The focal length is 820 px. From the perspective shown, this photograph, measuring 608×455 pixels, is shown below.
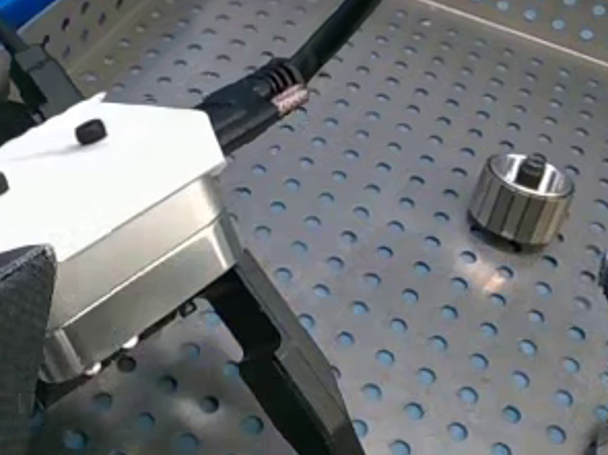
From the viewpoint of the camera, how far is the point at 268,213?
1.032 feet

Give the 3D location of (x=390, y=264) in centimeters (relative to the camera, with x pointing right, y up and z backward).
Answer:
(3.2, -1.4, -30.9)

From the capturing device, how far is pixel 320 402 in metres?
0.21

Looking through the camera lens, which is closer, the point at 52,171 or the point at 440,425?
the point at 52,171

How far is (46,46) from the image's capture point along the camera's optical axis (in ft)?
1.06

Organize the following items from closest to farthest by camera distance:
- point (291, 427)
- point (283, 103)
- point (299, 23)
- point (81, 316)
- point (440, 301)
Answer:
point (81, 316), point (283, 103), point (291, 427), point (440, 301), point (299, 23)

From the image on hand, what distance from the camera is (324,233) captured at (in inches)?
12.34

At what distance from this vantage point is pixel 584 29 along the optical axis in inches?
16.48

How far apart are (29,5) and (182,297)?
0.693 feet

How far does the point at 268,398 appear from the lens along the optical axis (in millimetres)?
219

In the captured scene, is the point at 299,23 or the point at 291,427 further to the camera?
the point at 299,23

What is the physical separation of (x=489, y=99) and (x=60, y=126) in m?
0.28

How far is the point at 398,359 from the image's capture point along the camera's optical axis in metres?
0.28

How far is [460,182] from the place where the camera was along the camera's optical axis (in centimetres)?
34.7

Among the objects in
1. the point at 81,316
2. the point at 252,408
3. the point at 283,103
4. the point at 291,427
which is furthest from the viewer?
the point at 252,408

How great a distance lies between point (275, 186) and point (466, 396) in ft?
0.36

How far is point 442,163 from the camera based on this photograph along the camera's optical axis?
0.35m

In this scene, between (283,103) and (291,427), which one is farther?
(291,427)

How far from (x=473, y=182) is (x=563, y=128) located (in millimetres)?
65

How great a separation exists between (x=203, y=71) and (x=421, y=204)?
0.12 metres

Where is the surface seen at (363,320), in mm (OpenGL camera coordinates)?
(20, -33, -290)

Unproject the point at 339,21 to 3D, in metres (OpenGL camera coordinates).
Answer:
(0.007, 0.045, -0.179)

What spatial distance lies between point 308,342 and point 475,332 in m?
0.10
